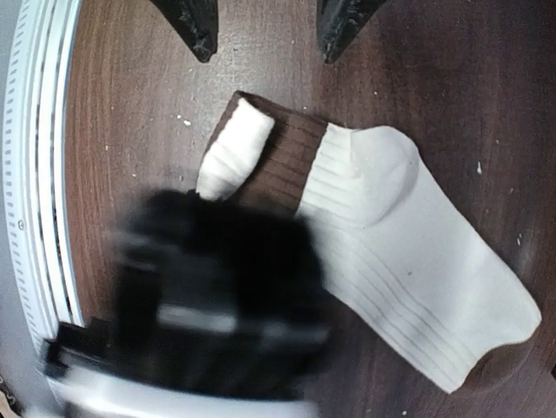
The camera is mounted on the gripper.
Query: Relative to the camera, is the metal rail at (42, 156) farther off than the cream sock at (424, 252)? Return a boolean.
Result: True
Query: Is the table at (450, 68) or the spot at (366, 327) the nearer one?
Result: table at (450, 68)
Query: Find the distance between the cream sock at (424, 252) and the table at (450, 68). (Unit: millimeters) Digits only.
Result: 95
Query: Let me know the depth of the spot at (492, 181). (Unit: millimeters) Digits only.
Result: 120
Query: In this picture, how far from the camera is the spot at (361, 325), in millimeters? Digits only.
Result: 149
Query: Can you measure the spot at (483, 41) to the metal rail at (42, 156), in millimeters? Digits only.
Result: 332
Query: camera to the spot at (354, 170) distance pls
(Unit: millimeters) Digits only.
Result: 139
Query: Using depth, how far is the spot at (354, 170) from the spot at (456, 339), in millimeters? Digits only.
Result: 116
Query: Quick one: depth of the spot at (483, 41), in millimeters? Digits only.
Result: 110
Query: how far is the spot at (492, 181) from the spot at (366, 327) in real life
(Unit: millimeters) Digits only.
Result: 104
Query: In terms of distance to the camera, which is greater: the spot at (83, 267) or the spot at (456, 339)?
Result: spot at (83, 267)
